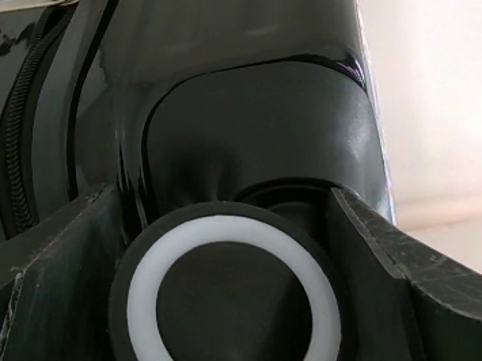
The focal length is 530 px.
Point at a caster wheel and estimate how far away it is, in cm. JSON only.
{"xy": [234, 316], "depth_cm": 10.8}
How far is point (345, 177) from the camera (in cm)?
14.5
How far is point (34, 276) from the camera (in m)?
0.09
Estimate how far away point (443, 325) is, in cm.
6.6
